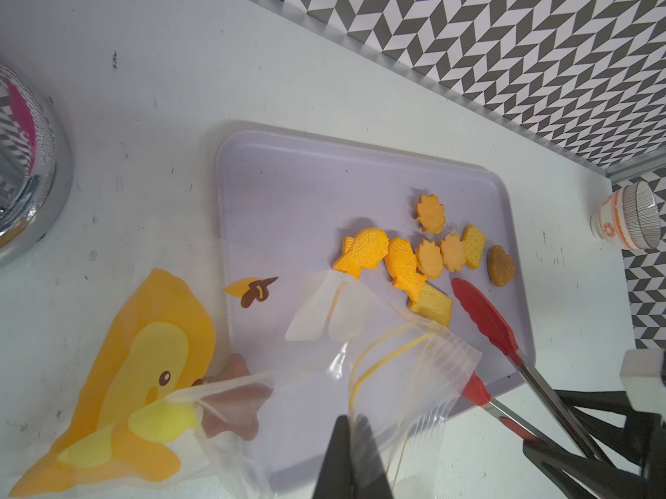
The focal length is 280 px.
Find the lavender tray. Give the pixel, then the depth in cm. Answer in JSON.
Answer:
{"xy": [284, 193], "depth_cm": 25.7}

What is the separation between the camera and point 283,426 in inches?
8.42

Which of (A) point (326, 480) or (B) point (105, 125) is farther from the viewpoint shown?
(B) point (105, 125)

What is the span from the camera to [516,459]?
34.5cm

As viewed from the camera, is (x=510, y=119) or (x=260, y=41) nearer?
(x=260, y=41)

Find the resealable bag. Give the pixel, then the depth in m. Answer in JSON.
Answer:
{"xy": [305, 389], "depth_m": 0.226}

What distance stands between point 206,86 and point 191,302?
0.561ft

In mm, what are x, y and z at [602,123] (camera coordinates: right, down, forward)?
(475, -209, 503)

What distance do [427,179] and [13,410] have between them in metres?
0.396

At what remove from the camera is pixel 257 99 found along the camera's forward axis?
262mm

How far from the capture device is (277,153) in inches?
10.28

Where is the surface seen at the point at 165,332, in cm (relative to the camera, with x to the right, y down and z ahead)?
(-11.2, 5.3, 18.4)

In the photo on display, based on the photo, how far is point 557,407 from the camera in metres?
0.242

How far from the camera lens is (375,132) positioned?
12.76 inches

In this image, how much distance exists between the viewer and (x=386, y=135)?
332 mm

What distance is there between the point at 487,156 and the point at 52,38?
19.05 inches

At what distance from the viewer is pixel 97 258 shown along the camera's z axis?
0.609ft

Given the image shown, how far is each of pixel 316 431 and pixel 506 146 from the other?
0.480 meters

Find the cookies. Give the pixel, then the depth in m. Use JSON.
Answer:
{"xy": [404, 259], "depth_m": 0.291}

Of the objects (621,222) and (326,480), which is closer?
(326,480)
